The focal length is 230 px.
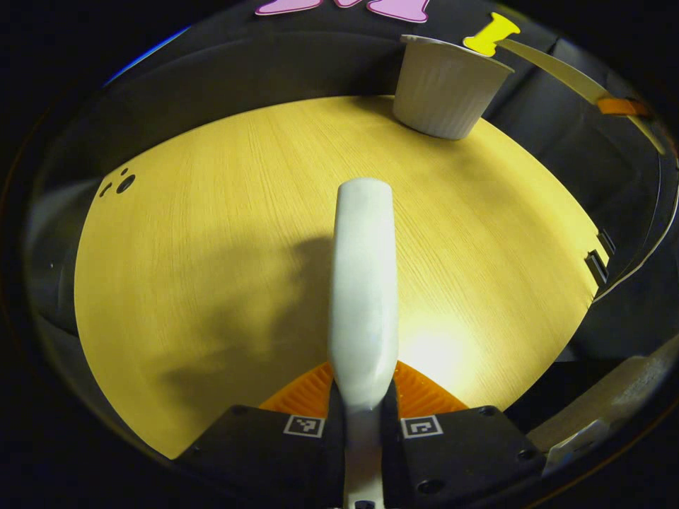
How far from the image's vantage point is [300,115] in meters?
0.258

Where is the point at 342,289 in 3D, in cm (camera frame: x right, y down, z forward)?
(0.1, 1.8, 10.5)

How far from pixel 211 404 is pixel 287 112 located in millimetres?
381

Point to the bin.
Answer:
(449, 88)

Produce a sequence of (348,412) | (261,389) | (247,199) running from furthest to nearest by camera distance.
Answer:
(247,199), (261,389), (348,412)

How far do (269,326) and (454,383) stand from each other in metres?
0.138

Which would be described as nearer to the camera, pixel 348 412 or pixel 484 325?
pixel 348 412

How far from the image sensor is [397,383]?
0.096 metres

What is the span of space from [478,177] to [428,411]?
10.35 inches

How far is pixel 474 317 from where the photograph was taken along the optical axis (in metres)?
0.146

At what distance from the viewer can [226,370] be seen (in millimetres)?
125

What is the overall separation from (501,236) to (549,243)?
0.287ft

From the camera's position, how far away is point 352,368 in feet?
0.303

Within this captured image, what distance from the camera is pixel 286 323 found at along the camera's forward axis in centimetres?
14.3

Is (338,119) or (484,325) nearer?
(484,325)

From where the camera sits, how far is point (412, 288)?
0.511ft

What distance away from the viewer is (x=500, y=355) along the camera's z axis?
131 mm

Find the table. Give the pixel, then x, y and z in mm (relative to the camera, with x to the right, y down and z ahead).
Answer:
(205,233), at (-115, -20, 170)

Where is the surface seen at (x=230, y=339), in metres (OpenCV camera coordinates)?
(-0.077, 0.065, 0.135)
